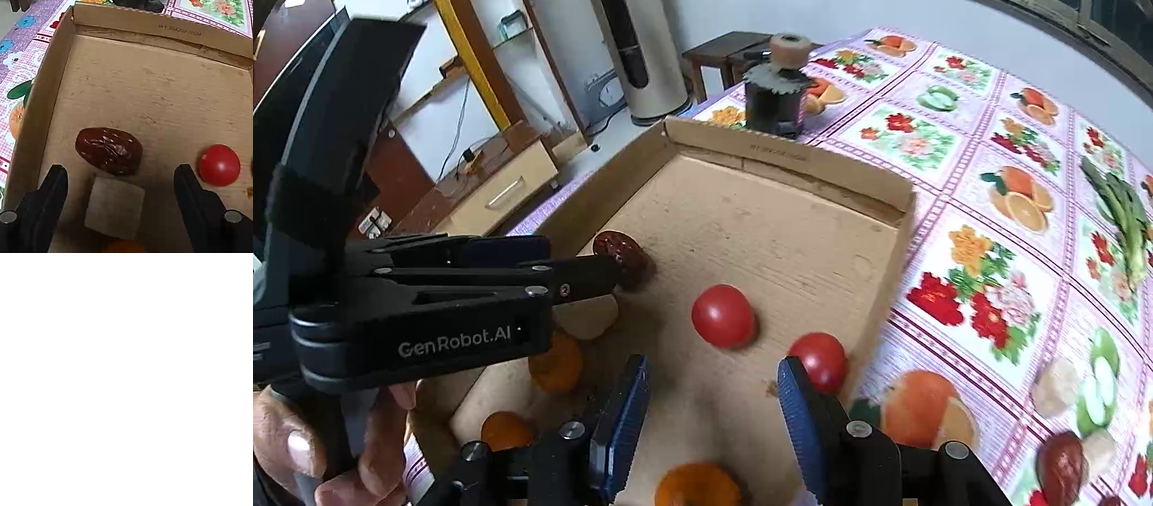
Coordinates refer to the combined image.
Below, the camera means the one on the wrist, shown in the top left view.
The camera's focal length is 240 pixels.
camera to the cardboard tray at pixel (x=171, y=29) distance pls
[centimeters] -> about 21.1 centimeters
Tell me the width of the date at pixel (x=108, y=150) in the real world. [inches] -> about 1.1 inches
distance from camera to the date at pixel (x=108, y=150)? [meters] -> about 0.149 meters
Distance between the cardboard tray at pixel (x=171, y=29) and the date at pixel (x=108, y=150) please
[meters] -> about 0.128 meters
